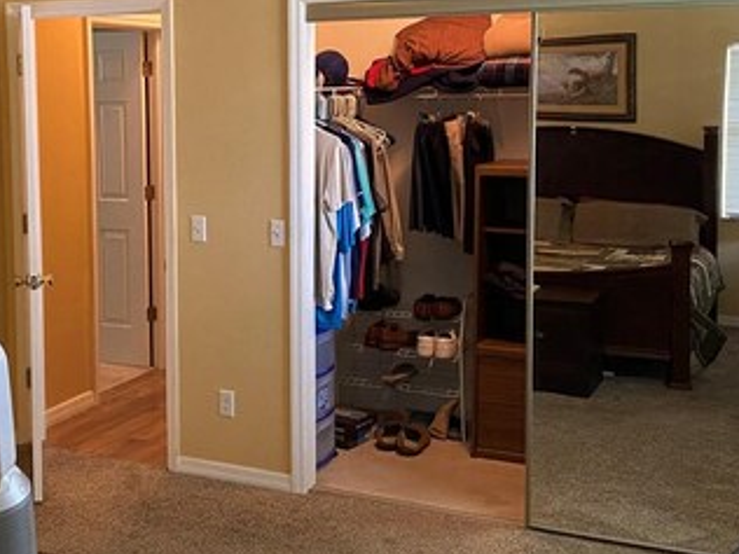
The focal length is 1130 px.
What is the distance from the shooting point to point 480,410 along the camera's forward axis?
5.01 m

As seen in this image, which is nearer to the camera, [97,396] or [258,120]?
[258,120]

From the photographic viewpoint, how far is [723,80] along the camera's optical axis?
3.92m

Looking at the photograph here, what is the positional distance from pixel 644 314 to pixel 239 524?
5.45ft

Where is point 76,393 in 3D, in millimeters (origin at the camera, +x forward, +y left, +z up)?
(5756, 1523, -611)

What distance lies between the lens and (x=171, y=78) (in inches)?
179

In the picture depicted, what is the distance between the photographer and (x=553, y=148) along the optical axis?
13.5 feet

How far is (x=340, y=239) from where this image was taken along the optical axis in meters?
4.83

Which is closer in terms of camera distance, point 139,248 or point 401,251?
point 401,251

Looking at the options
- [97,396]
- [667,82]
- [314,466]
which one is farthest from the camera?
[97,396]

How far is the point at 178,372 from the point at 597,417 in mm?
1695

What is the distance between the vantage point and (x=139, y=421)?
5628 mm

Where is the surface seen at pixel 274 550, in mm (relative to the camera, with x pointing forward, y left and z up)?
(4039, 340, -968)

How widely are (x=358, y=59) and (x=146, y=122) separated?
1.46 meters

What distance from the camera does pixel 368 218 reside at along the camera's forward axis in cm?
508

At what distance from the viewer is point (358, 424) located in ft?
17.4

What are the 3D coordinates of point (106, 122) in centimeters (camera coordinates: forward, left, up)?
(643, 154, 90)

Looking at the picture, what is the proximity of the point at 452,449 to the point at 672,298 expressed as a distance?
1463mm

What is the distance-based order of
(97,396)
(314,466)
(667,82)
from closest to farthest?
(667,82) < (314,466) < (97,396)

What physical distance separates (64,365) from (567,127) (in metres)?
2.89

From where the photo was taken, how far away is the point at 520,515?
176 inches

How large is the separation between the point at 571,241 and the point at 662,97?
59 cm

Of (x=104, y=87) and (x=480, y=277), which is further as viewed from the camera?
(x=104, y=87)
